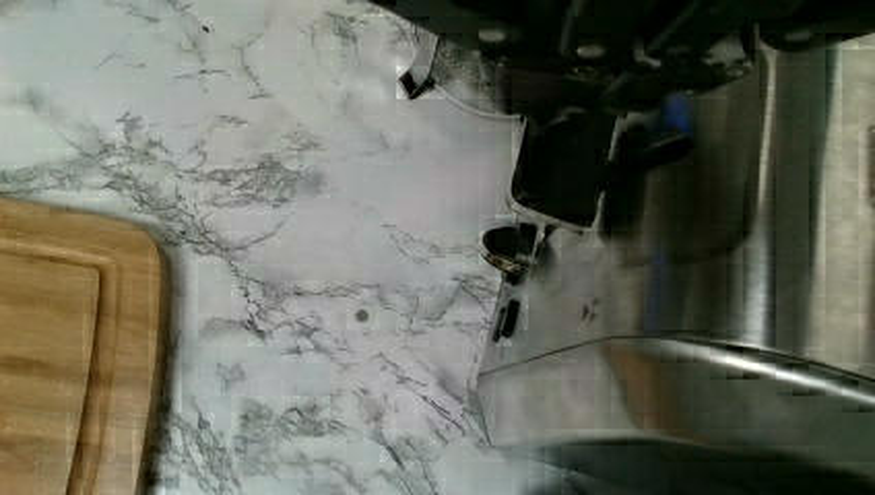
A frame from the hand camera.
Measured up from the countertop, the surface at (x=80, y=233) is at 18 millimetres.
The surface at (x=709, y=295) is 174 millimetres above the countertop.
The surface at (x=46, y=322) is 19 millimetres above the countertop.
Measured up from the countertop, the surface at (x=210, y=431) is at 0 millimetres.
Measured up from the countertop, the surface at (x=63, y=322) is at 19 millimetres.
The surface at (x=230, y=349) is 0 millimetres above the countertop.
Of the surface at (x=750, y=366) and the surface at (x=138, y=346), the surface at (x=138, y=346) is lower.
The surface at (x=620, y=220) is 150 millimetres above the countertop.
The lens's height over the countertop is 310 millimetres.
